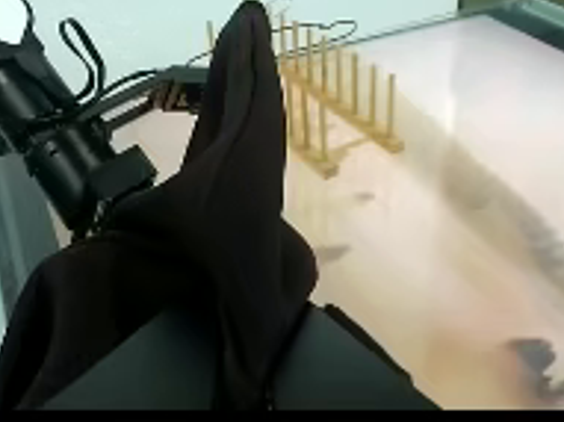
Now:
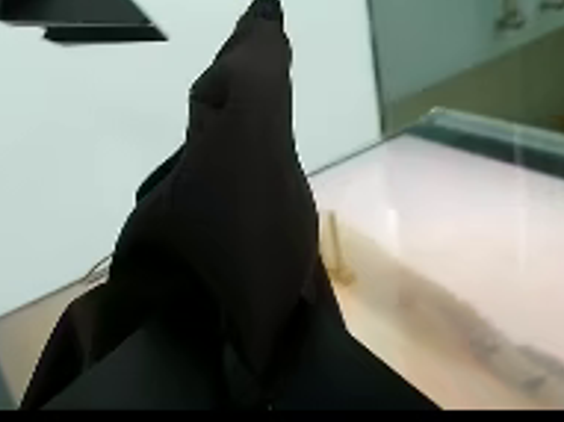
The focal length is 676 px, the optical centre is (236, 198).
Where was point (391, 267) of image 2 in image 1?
[438, 147]
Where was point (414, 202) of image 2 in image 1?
[478, 86]
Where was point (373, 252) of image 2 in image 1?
[422, 129]
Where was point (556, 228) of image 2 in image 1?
out of view
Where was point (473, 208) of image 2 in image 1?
[541, 103]
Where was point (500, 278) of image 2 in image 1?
[552, 179]
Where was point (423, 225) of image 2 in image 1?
[482, 112]
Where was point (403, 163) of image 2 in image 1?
[474, 44]
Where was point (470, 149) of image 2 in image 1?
[553, 41]
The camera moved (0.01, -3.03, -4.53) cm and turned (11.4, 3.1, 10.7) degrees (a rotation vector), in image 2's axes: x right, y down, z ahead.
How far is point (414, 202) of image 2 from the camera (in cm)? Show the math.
Match in image 1: (478, 86)
Lens distortion: small
Corrected for the turn = (478, 86) rotated by (-11.4, -3.1, -10.7) degrees = (422, 184)
Disparity in y = 184 - 202 = -18 px
Pixels from centre = 184 - 198 = -14 px
Depth = (focal length * move down - pixels from centre * move ahead) / disparity = (676 * (-3.03) - (-14) * (-4.53)) / (-18) = (-2048.28 - 63.42) / (-18) = -2111.7 / (-18) = 117.3 cm
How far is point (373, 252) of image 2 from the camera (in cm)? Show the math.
Match in image 1: (422, 129)
Lens distortion: small
Corrected for the turn = (422, 129) rotated by (-11.4, -3.1, -10.7) degrees = (379, 234)
Disparity in y = 234 - 252 = -18 px
Pixels from centre = 234 - 198 = 36 px
Depth = (focal length * move down - pixels from centre * move ahead) / disparity = (676 * (-3.03) - 36 * (-4.53)) / (-18) = (-2048.28 - (-163.08)) / (-18) = -1885.2 / (-18) = 104.7 cm
